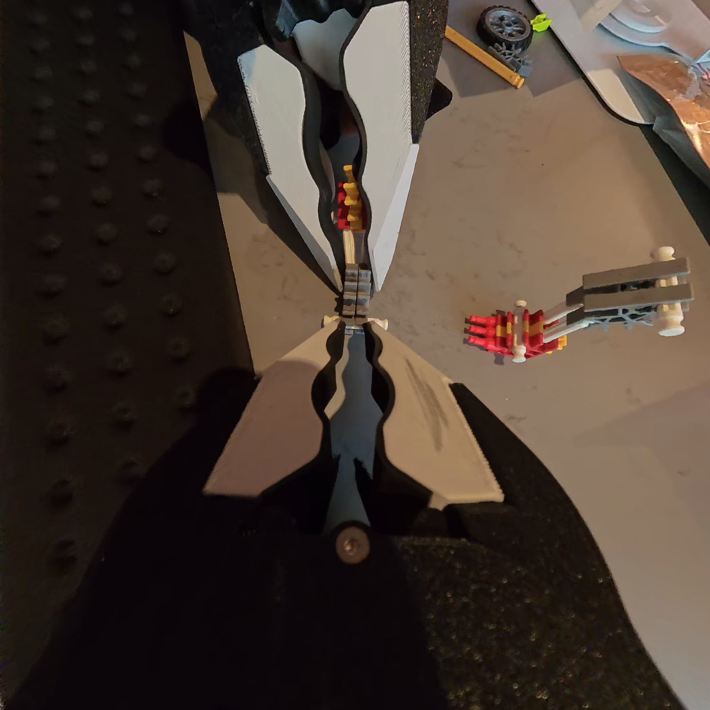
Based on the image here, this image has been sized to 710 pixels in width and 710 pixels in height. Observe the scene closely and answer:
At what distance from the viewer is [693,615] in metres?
0.140

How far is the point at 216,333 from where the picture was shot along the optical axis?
13.4 centimetres

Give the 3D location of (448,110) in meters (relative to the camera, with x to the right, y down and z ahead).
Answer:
(0.068, -0.177, 0.216)

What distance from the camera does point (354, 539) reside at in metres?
0.055

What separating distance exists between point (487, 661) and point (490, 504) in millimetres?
27

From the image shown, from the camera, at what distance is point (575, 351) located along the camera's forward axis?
17.3 centimetres

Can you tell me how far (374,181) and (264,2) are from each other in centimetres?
6.9

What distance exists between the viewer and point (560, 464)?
0.505 ft

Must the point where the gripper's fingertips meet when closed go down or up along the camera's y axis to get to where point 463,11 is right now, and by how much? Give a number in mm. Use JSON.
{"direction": "up", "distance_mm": 273}

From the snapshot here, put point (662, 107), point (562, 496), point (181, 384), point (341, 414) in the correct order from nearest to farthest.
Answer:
point (562, 496)
point (181, 384)
point (341, 414)
point (662, 107)

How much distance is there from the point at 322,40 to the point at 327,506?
0.661 ft

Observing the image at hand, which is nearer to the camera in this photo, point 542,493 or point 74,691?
point 74,691

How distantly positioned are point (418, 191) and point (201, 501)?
0.203 m

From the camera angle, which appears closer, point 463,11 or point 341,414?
point 341,414

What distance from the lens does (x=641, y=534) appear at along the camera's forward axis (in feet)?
0.486

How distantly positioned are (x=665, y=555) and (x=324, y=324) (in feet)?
0.673

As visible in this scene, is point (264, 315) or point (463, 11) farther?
point (463, 11)

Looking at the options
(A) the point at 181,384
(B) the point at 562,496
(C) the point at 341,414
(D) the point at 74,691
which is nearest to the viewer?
(D) the point at 74,691

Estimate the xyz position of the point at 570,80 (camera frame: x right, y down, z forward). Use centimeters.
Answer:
(17.3, -22.0, 23.9)

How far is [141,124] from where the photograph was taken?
15.8 centimetres

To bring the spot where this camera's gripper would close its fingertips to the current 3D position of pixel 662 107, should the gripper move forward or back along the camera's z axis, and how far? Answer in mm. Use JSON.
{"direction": "forward", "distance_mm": 78}

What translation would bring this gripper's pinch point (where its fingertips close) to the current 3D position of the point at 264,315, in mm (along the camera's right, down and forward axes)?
(-49, -6, 7)

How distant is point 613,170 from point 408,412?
0.265 metres

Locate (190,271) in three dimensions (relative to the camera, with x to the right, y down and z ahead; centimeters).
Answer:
(-7.7, -3.9, 14.0)

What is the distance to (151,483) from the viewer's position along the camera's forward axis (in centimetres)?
6.4

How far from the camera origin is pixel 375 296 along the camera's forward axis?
0.556ft

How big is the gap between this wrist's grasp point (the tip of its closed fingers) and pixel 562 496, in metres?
0.109
